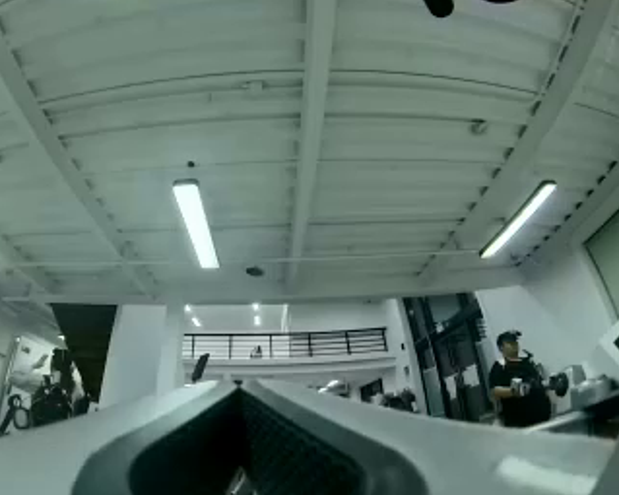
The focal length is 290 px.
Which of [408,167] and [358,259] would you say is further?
[358,259]

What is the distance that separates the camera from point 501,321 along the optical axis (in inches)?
189.90

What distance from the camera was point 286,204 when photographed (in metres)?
2.571

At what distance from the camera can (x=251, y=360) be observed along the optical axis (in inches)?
291.19

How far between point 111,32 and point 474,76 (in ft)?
7.419

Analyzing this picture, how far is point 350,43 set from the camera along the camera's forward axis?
1.487 meters

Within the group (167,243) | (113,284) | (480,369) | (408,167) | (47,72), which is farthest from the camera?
(480,369)

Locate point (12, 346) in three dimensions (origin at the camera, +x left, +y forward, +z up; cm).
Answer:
(502.9, 332.9, -188.1)

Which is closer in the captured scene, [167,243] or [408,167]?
[408,167]

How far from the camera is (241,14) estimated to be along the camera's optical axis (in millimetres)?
1247

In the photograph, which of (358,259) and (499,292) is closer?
(358,259)

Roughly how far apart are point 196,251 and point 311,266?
1.540 metres

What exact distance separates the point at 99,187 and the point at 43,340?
14.389 feet

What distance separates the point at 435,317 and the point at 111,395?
7011 mm

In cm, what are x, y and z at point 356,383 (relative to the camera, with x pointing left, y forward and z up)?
(-143.5, 820.9, -386.4)

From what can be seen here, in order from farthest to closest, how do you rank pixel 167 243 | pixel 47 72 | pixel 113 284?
pixel 113 284, pixel 167 243, pixel 47 72

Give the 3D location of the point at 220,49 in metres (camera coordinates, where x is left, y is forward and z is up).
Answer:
(0.447, 1.376, 1.111)

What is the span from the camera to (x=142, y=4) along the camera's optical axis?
3.466ft

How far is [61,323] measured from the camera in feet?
11.497

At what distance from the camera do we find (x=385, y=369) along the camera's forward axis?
25.715 ft

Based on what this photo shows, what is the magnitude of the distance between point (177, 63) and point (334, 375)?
7.885 metres

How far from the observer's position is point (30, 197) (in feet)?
6.246

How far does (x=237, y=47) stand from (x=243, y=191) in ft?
3.837
